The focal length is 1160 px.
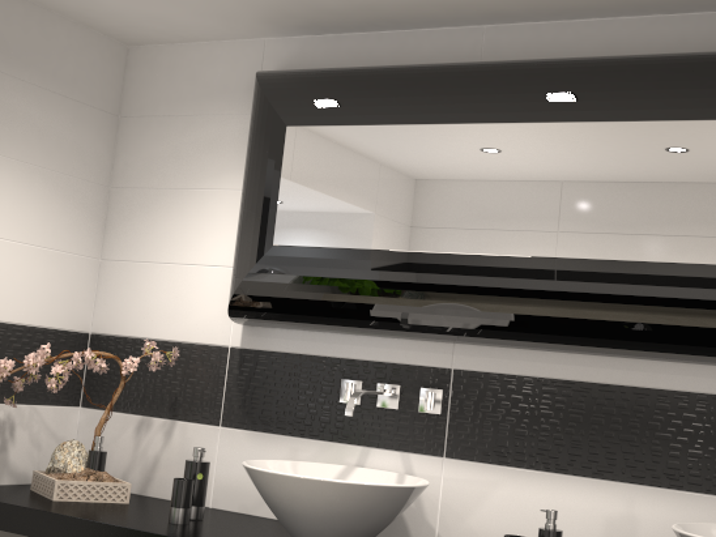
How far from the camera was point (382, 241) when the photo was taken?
3.55 metres

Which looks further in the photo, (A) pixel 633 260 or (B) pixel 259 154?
(B) pixel 259 154

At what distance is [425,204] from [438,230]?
3.7 inches

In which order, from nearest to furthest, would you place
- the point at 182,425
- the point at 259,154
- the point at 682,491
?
the point at 682,491
the point at 259,154
the point at 182,425

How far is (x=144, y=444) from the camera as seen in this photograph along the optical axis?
420 cm

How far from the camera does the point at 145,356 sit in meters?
4.09

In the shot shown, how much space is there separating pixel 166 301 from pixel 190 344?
196mm

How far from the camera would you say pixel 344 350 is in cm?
386

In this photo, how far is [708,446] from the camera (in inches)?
129

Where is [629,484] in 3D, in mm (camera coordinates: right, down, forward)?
(782, 621, 3363)

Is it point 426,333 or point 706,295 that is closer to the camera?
point 706,295

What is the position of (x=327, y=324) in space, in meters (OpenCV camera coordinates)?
(-0.10, 0.18, 3.76)

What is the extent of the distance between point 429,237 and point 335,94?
0.60 meters

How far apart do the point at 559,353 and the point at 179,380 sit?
4.65 ft

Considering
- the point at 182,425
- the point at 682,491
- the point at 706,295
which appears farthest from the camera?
the point at 182,425

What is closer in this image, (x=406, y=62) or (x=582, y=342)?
(x=582, y=342)

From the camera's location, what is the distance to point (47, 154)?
4139mm

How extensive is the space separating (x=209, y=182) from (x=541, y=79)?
54.2 inches

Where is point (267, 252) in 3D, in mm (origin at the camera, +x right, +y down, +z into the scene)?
(-294, -51, 3752)

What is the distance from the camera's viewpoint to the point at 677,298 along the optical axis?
10.2ft

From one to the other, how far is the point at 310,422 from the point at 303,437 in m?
0.05

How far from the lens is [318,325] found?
3796 mm

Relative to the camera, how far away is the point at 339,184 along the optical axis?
3650 mm
